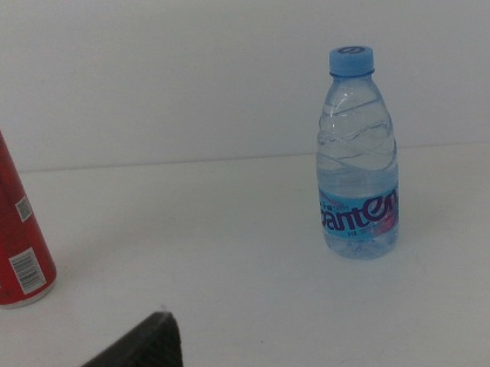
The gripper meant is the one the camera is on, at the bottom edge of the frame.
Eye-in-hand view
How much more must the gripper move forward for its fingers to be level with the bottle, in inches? 11.1 inches
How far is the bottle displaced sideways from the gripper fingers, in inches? right by 0.9 inches
